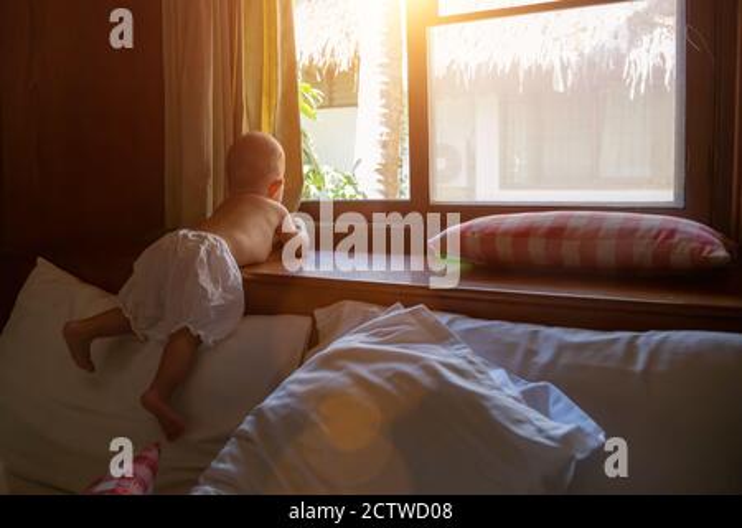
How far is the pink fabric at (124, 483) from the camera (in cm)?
93.2
